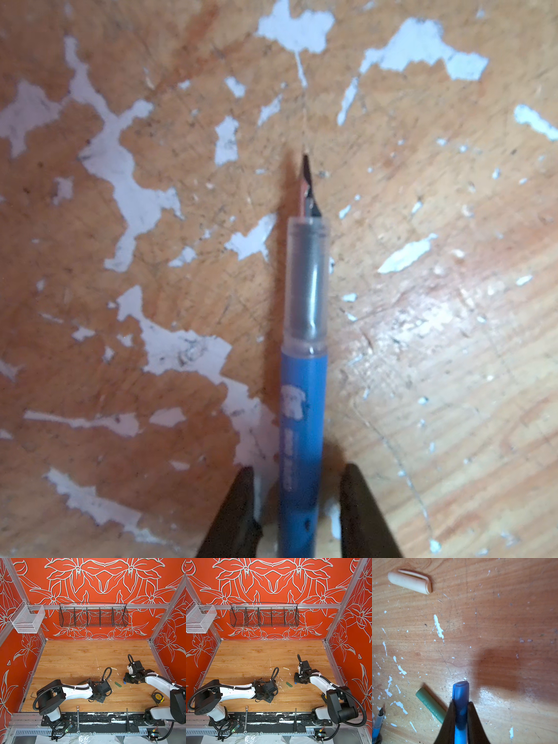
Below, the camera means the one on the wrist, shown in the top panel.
How far off is the blue pen seen at x=300, y=398 from the fingertips in each gripper direction in centimeters? No need to be exact. Write numbers in words.
zero centimetres to the right, three centimetres up, zero centimetres forward
